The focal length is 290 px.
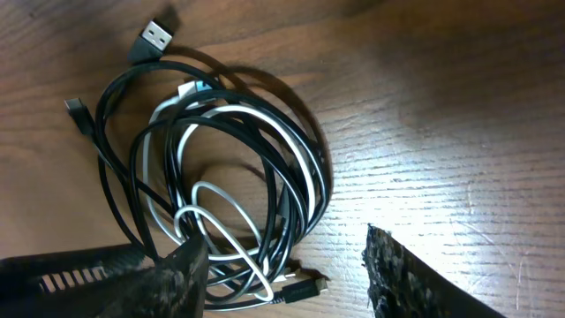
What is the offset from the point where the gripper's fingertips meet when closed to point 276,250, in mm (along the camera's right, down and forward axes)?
(-2, 17, 67)

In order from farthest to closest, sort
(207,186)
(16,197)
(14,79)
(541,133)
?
1. (16,197)
2. (14,79)
3. (207,186)
4. (541,133)

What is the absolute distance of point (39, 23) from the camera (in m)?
0.197

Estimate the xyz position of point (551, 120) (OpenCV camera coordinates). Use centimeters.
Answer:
(9.4, -1.3, 9.9)

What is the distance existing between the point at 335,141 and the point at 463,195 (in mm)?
59

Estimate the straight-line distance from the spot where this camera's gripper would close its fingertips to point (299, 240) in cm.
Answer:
6.5

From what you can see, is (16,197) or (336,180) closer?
(336,180)

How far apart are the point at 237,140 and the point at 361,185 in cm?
7.1

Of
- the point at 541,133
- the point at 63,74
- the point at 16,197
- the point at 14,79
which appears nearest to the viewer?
the point at 541,133

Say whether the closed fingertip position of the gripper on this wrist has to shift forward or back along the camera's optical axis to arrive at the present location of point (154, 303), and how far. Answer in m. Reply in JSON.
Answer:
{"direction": "back", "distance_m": 0.032}

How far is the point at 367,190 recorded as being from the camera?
138mm

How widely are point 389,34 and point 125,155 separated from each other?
0.626ft

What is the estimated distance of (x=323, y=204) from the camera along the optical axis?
0.146m

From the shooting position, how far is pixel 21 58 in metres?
0.222

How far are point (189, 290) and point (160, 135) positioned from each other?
0.429ft

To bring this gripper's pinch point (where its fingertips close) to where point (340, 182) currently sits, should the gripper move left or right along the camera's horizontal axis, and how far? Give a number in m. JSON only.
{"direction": "right", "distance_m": 0.030}

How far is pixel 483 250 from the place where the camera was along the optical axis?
125mm

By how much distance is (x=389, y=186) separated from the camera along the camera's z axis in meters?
0.133

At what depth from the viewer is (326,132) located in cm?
13.6

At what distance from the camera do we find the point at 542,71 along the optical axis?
0.095 metres

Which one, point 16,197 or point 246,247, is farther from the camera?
point 16,197

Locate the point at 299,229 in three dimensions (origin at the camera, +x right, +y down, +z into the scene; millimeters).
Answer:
(11, 38, 153)

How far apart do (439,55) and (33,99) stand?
0.296m

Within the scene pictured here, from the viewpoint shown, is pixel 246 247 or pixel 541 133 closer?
pixel 541 133

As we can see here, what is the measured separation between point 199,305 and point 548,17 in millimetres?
140

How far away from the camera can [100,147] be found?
200mm

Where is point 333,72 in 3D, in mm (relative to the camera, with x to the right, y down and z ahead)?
(23, -37, 125)
